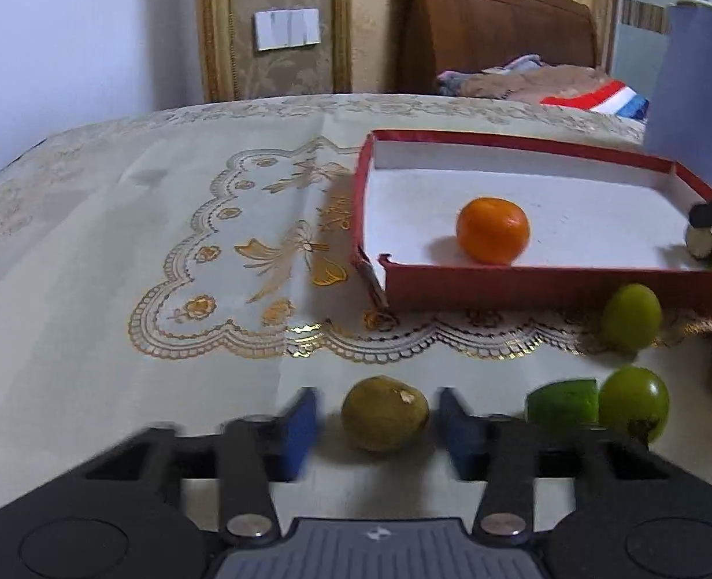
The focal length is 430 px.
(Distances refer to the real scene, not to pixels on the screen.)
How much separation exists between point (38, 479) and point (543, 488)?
7.87 inches

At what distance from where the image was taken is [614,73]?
2.829 metres

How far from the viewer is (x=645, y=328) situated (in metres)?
0.175

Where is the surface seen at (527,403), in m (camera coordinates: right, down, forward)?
(0.065, 0.044, 0.152)

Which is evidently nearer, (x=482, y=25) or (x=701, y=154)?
(x=701, y=154)

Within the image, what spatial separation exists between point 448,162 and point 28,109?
2.541 ft

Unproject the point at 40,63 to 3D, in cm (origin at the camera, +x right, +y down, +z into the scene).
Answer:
(-59.8, -42.0, 56.4)

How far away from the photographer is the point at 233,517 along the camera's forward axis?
6.2 centimetres

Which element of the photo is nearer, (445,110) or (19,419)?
(19,419)

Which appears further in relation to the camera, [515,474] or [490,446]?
[490,446]

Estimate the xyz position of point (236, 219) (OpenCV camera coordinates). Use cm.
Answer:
(-8.4, -4.9, 29.5)

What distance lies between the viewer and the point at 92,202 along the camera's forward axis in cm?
33.2

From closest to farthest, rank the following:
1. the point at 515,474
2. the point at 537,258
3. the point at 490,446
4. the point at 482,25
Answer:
1. the point at 515,474
2. the point at 490,446
3. the point at 537,258
4. the point at 482,25

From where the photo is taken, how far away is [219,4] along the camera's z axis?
69.0 cm

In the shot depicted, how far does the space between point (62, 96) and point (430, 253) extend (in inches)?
31.60

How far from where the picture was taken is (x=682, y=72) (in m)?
0.350

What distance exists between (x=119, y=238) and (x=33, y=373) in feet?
0.428

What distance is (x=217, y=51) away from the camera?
2.435 ft

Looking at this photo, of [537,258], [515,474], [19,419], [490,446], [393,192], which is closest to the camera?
[515,474]

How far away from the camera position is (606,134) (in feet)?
1.671

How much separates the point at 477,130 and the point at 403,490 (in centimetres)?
43.3

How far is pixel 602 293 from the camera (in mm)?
200

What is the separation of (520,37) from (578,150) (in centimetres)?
144.7
